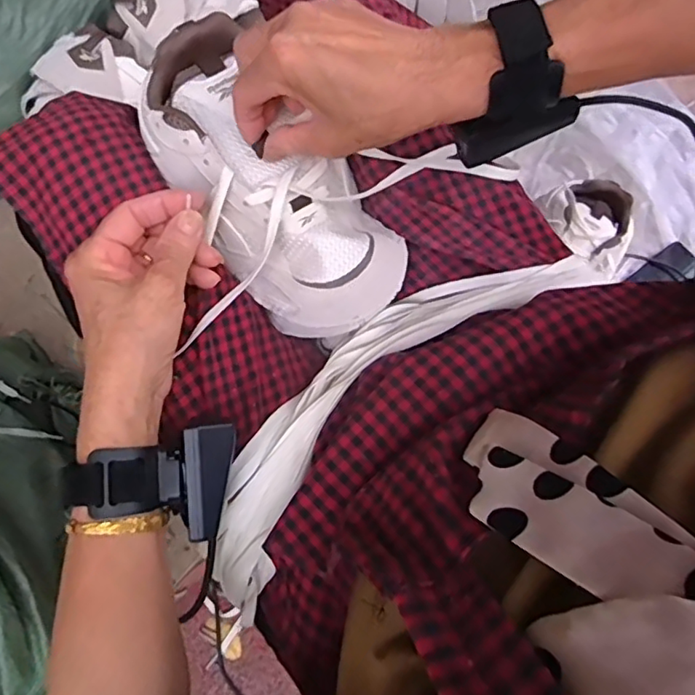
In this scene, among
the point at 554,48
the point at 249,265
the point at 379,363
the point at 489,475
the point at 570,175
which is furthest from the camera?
the point at 570,175

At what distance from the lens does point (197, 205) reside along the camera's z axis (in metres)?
0.35

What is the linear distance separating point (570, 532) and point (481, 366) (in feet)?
0.43

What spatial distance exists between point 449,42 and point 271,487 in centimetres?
28.0

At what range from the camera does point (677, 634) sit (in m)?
0.16

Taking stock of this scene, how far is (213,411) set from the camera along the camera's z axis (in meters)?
0.38

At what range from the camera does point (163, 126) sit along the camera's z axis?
367mm

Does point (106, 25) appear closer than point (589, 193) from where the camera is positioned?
Yes

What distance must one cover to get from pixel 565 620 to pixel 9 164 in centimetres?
40.8

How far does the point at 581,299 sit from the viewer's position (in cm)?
34.5

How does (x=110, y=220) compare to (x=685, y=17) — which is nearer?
(x=685, y=17)

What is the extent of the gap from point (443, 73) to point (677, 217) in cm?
71.4

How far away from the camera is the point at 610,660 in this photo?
167mm

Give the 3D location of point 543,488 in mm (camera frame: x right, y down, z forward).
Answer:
(77, 55, 229)

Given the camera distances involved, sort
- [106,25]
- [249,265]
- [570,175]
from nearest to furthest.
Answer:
[249,265]
[106,25]
[570,175]

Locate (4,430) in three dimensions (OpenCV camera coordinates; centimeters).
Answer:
(-34.9, 8.4, 57.1)

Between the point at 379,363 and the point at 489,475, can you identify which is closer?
the point at 489,475

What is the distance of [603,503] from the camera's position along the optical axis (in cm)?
21.1

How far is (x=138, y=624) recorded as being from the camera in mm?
282

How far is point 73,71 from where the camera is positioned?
62.2 centimetres

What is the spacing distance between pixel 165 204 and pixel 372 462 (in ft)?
0.65

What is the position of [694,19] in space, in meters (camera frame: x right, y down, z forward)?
(0.155, -0.147, 0.257)

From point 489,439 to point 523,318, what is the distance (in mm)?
98
